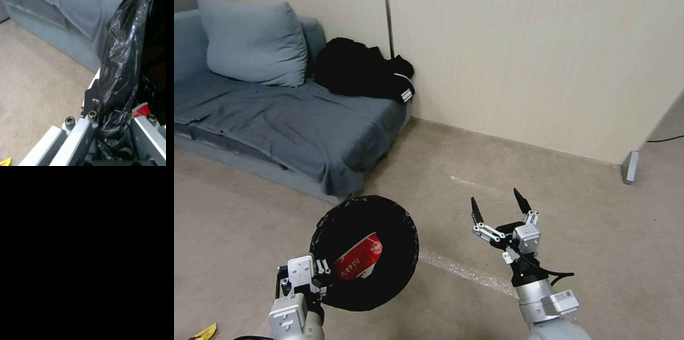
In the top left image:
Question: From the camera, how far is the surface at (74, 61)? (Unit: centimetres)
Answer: Roughly 73.4 cm

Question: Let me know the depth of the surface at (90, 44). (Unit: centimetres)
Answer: Roughly 54.2 cm

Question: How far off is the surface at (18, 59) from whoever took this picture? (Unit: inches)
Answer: Roughly 34.1 in

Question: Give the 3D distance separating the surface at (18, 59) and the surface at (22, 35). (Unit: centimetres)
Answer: Roughly 30.2 cm

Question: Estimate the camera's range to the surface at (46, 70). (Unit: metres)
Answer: Roughly 0.736 m

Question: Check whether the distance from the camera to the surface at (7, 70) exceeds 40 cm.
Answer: Yes

